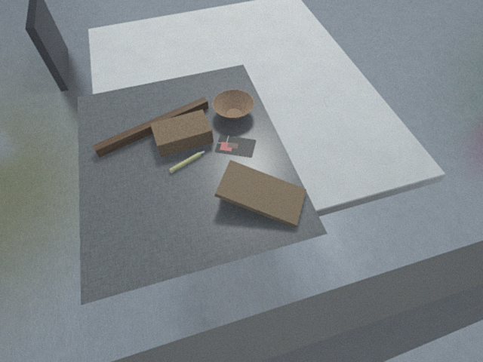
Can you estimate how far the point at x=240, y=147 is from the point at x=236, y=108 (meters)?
0.127
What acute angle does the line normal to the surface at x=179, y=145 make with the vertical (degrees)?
90
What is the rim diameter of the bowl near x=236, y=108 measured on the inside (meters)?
0.096
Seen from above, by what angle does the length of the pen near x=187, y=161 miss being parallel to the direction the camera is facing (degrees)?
54
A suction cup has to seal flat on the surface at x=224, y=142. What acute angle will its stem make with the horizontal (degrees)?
90
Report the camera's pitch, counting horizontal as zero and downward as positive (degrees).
54
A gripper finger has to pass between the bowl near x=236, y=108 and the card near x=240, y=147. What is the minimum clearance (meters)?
0.039
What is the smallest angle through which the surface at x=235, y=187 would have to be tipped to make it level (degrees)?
13
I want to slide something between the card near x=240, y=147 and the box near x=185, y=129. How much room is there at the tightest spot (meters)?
0.009
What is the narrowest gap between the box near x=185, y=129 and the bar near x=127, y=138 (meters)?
0.006
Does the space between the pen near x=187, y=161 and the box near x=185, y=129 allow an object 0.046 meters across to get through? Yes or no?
no
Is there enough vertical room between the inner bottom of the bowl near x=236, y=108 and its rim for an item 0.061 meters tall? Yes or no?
no
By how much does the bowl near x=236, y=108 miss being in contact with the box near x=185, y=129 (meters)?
0.025
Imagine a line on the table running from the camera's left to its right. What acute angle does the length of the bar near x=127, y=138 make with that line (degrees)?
33
